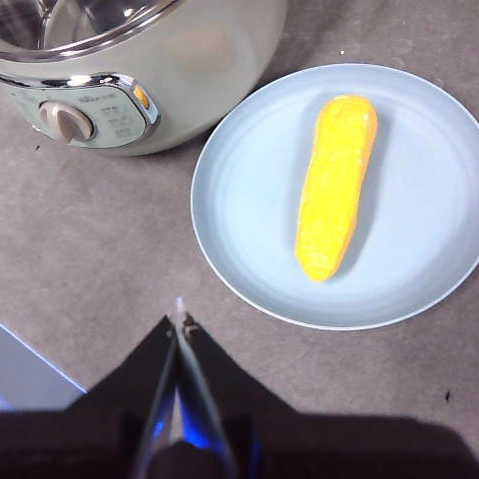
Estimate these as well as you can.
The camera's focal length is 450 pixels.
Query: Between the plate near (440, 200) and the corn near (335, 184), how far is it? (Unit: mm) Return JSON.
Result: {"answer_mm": 74}
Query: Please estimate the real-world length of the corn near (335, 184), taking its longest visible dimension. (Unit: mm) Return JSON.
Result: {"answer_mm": 131}
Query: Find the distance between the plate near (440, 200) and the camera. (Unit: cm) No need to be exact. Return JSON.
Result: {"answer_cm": 31}
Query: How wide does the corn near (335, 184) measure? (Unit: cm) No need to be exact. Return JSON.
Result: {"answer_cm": 4}
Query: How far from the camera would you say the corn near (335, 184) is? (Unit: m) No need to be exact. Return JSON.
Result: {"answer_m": 0.30}
